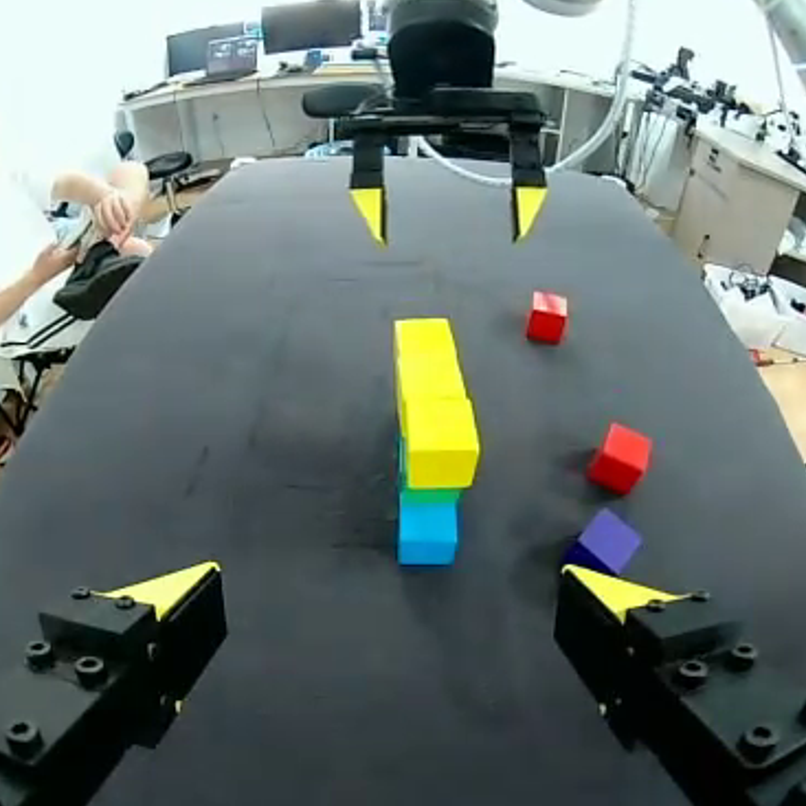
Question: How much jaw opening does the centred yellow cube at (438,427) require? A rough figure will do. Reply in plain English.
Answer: For the centred yellow cube at (438,427), the width is 3 cm.

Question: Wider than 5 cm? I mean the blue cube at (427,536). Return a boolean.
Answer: False

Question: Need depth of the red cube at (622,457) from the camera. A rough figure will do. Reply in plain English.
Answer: From where the picture was taken, the red cube at (622,457) is about 26 cm away.

